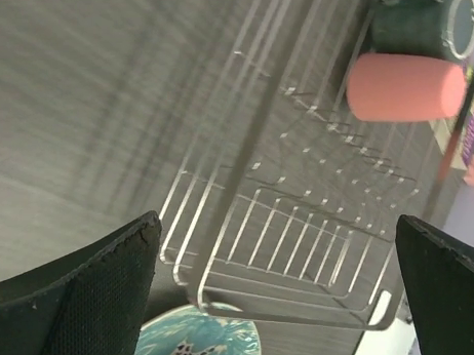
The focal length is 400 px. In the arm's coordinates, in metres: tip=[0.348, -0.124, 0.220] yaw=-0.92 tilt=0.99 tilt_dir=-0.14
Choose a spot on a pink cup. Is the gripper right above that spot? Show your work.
Pink cup: pixel (391, 86)
Spot straight below the gripper: (73, 153)
Offset right in the image ≈ 0.282 m
Offset up in the image ≈ 0.042 m
Image right, in the arm's axes = (cos(yaw), sin(yaw)) = (cos(-0.92), sin(-0.92)) = (0.606, -0.796)
Image up, in the arm's axes = (-sin(yaw), cos(yaw)) = (0.796, 0.606)
Move = offset right · image right + offset up · image up = 0.282 · (0.606, -0.796) + 0.042 · (0.796, 0.606) = (0.204, -0.199) m
New position = tip + move = (0.348, -0.124) + (0.204, -0.199) = (0.552, -0.323) m
Length of the move = √(0.204² + (-0.199)²) = 0.285 m
Lined up (within 0.02 m)? 0.285 ≥ 0.02, so no
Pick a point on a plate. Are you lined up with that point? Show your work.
Plate: pixel (184, 343)
Spot straight below the gripper: (73, 153)
Offset right in the image ≈ 0.073 m
Offset up in the image ≈ -0.193 m
Image right, in the arm's axes = (cos(yaw), sin(yaw)) = (cos(-0.92), sin(-0.92)) = (0.606, -0.796)
Image up, in the arm's axes = (-sin(yaw), cos(yaw)) = (0.796, 0.606)
Move = offset right · image right + offset up · image up = 0.073 · (0.606, -0.796) + (-0.193) · (0.796, 0.606) = (-0.109, -0.175) m
New position = tip + move = (0.348, -0.124) + (-0.109, -0.175) = (0.239, -0.299) m
Length of the move = √((-0.109)² + (-0.175)²) = 0.206 m
Lined up (within 0.02 m)? 0.206 ≥ 0.02, so no
